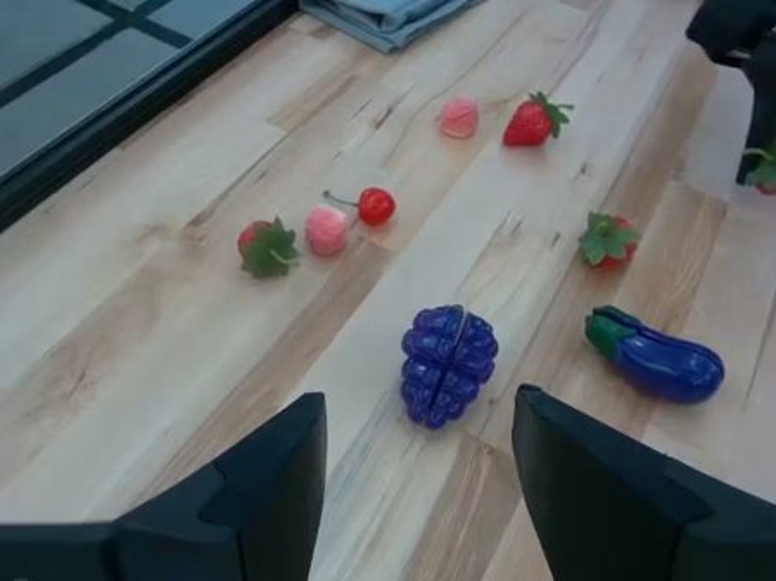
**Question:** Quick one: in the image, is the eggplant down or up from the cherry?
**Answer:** Down

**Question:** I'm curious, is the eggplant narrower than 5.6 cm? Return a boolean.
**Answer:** True

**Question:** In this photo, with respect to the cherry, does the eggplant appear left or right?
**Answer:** Right

